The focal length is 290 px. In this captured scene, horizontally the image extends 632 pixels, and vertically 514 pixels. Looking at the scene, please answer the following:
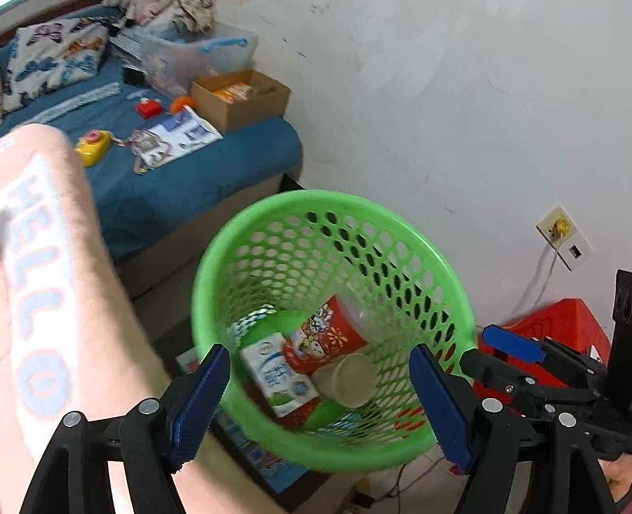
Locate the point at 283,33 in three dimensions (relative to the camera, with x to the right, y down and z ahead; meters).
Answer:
(-0.106, -0.730, 0.740)

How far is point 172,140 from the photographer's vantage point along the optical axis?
0.713 m

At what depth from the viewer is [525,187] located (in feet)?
1.857

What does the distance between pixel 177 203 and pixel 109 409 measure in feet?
1.969

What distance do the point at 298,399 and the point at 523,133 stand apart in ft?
2.332

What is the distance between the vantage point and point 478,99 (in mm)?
534

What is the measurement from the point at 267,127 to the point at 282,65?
23.5 cm

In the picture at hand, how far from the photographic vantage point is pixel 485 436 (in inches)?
2.33

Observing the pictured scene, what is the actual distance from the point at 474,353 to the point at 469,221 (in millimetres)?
668

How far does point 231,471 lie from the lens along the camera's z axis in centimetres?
15.8

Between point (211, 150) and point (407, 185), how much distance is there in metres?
0.562

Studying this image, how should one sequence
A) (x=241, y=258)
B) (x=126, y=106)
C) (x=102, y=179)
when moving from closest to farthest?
(x=241, y=258) < (x=102, y=179) < (x=126, y=106)

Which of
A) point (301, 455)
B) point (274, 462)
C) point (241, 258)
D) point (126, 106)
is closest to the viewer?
point (301, 455)

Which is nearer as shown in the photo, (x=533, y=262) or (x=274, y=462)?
(x=274, y=462)

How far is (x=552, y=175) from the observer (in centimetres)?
50.0

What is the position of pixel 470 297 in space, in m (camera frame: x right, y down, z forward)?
(0.498, 0.124, 0.837)

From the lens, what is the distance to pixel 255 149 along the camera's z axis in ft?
2.623

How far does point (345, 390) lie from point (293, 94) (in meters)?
0.890

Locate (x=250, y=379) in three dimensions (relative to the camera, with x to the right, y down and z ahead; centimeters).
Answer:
(-9.0, 16.7, 36.7)

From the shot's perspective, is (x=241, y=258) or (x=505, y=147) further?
(x=505, y=147)

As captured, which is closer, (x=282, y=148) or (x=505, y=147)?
(x=505, y=147)

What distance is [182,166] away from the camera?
676mm

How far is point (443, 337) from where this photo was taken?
289 millimetres
